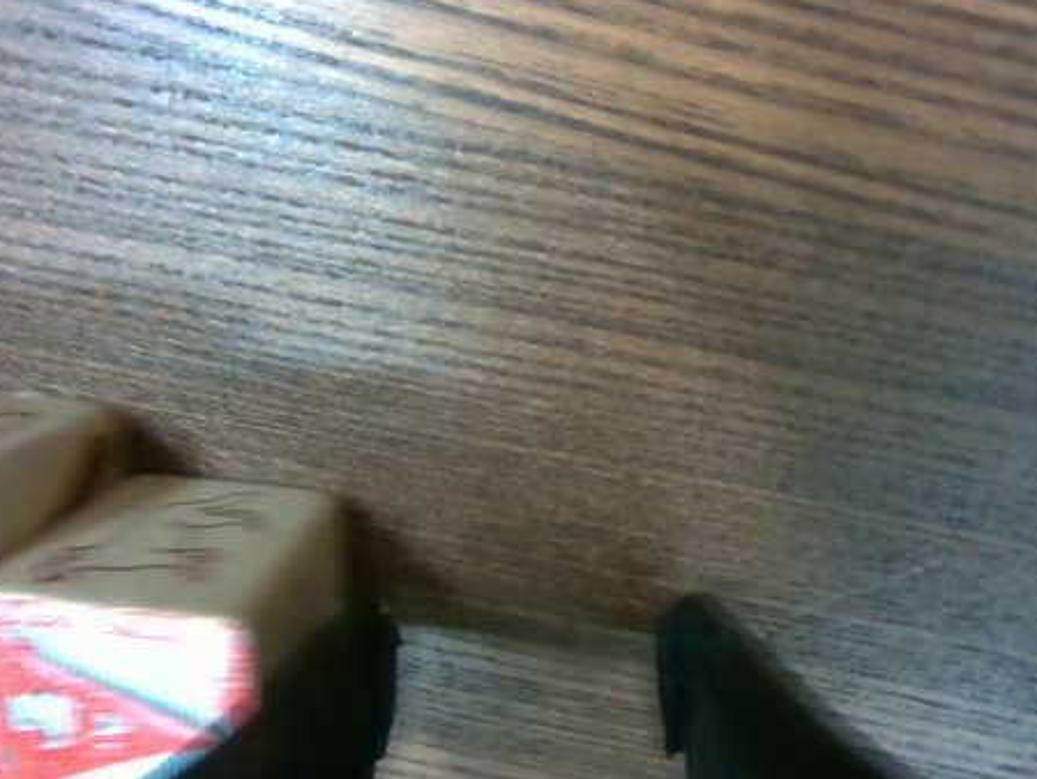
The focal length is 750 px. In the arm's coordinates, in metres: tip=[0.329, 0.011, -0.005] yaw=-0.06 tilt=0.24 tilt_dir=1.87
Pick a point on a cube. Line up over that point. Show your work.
Cube: pixel (130, 628)
Spot straight below the gripper: (535, 605)
Gap right in the image ~ -0.035 m
Gap up in the image ~ 0.015 m (measured parallel to the ground, though from here the point appears below the landing spot)
Image right, in the arm's axes = (cos(yaw), sin(yaw)) = (cos(-0.06), sin(-0.06)) = (0.998, -0.060)
Image up, in the arm's axes = (-sin(yaw), cos(yaw)) = (0.060, 0.998)
Move = gap right * image right + gap up * image up = -0.035 * (0.998, -0.060) + 0.015 * (0.060, 0.998) = (-0.034, 0.017) m
Target = tip + move = (0.329, 0.011) + (-0.034, 0.017) = (0.295, 0.028) m
Distance to move = sqrt((-0.034)**2 + 0.017**2) = 0.038 m
Already lined up (within 0.02 m)? 0.038 >= 0.02, so no
